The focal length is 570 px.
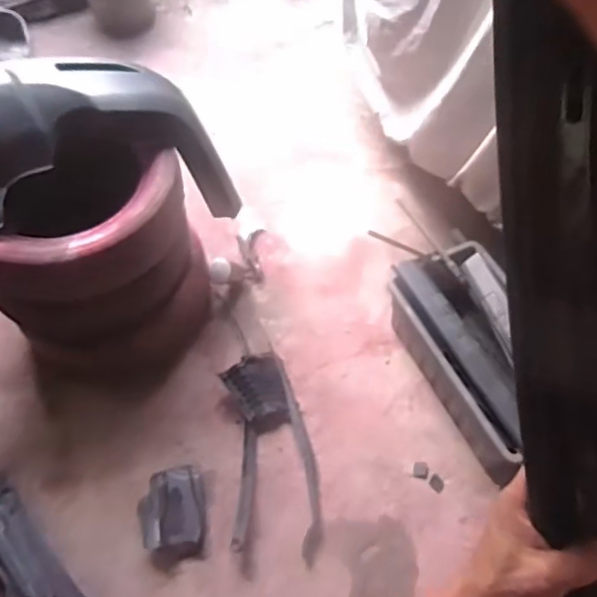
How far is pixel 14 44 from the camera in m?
2.282

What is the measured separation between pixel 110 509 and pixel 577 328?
138.5 cm

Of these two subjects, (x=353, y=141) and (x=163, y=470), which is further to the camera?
(x=353, y=141)

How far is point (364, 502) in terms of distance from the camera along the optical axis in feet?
4.960

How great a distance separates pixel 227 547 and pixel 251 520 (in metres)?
0.082

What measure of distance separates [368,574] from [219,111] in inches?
65.48

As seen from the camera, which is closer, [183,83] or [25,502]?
[25,502]

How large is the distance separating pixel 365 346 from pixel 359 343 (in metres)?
0.020

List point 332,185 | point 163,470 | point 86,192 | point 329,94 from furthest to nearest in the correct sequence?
point 329,94, point 332,185, point 163,470, point 86,192

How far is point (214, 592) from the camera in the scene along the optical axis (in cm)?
138.6

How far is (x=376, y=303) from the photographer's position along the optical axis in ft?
5.625

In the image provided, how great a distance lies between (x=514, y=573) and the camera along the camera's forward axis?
1.386 ft

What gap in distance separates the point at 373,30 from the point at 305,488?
1277mm

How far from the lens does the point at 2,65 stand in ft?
4.150

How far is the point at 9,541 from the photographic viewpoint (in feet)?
4.477

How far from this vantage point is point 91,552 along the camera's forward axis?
144.7 centimetres

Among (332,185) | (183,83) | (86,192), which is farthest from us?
(183,83)

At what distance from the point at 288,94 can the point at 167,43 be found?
69.2cm

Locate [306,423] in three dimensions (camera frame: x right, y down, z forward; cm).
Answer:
(2.3, 33.7, 158.3)

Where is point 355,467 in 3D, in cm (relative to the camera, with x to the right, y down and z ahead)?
(15.5, 44.9, 155.4)

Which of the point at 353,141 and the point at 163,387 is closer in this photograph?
the point at 163,387

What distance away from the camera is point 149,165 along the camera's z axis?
1394 mm

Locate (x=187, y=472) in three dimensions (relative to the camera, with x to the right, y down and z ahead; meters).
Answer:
(-0.281, 0.442, 1.505)
